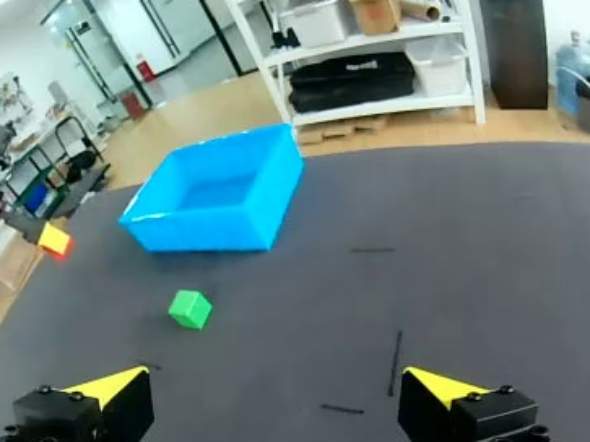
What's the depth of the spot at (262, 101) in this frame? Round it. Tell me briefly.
Approximately 9 feet.
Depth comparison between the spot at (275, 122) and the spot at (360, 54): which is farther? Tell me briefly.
I think the spot at (275, 122).
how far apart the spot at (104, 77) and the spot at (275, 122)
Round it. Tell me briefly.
About 11 feet apart.
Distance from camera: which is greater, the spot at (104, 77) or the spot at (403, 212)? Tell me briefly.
It would be the spot at (104, 77).
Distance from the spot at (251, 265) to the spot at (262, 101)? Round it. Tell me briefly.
Estimated: 8 feet.
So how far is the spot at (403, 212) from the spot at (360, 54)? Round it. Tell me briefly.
They're about 6 feet apart.
